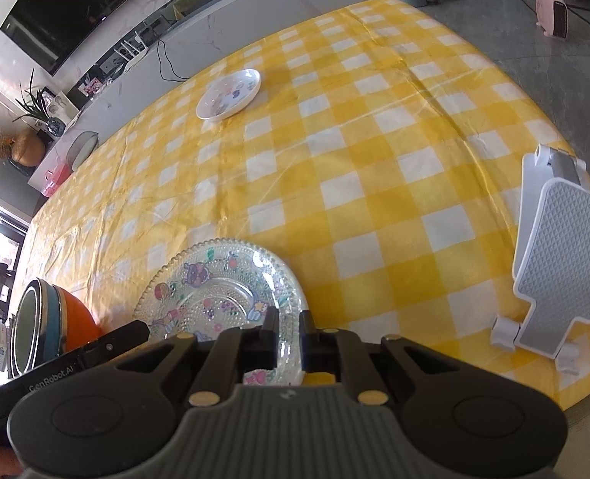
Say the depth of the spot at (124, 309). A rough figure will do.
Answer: The spot at (124, 309) has a depth from the camera of 0.26 m.
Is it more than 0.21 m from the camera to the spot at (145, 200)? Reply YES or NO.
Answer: YES
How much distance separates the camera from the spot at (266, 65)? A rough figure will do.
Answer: The camera sees the spot at (266, 65) at a depth of 0.35 m.
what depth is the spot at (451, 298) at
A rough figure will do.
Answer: The depth of the spot at (451, 298) is 0.15 m.
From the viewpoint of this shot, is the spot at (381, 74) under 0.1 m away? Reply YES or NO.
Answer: NO
